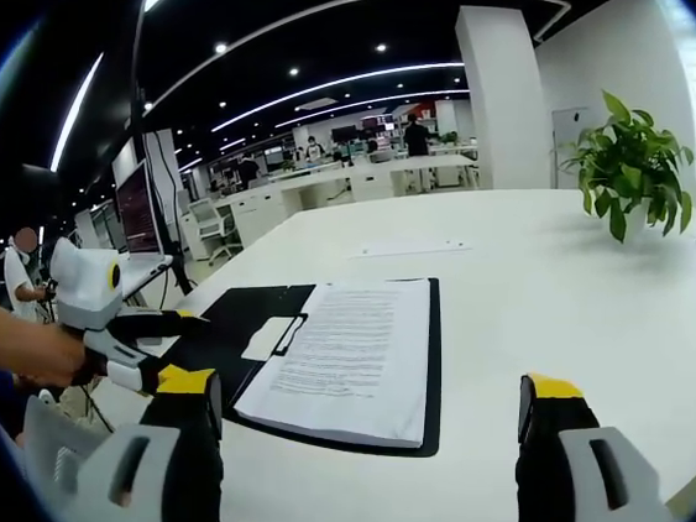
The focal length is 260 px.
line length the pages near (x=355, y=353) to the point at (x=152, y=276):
49.7 cm.
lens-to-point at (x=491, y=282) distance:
39.5 cm.
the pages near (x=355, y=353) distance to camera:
31.3 cm.
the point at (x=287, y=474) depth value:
18.3 cm.
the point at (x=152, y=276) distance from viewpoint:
47.8 cm.
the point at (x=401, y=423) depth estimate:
20.8 cm.
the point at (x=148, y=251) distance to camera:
53.6 cm.
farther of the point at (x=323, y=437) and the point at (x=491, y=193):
The point at (x=491, y=193).
